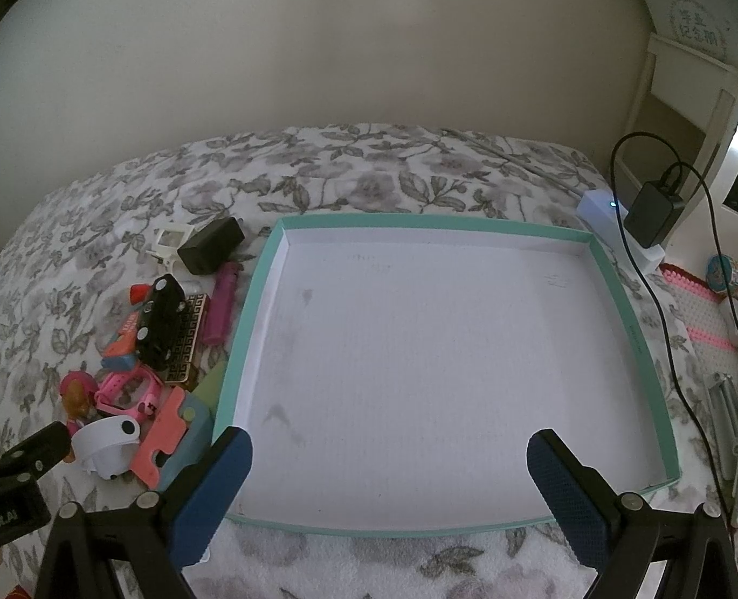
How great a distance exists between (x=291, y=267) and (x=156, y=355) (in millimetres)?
133

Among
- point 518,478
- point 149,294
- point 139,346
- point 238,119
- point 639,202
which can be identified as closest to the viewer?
point 518,478

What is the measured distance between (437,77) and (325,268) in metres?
0.40

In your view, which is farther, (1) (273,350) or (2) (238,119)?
(2) (238,119)

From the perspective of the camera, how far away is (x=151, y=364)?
0.636ft

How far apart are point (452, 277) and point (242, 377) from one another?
0.17 metres

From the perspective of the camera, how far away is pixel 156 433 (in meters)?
0.17

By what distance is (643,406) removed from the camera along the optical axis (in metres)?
0.18

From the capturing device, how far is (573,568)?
121 mm

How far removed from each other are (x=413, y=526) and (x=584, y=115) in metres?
0.64

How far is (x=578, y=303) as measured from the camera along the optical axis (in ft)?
0.80

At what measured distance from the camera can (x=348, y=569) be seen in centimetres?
13.8

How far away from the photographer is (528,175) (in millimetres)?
376

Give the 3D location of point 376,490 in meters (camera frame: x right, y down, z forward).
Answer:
(0.003, 0.108, 0.166)

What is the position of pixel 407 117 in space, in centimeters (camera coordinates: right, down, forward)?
(5.9, -30.6, 49.1)

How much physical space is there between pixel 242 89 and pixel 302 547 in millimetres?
624

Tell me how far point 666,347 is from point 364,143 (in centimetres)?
43.6

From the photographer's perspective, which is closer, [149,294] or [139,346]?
[139,346]

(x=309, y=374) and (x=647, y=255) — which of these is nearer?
(x=309, y=374)

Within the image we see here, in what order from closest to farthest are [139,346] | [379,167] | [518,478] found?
[518,478] → [139,346] → [379,167]

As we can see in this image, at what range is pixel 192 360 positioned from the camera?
0.704 ft

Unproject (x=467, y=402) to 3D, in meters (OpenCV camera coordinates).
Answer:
(0.063, 0.065, 0.197)

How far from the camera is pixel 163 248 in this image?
280 mm
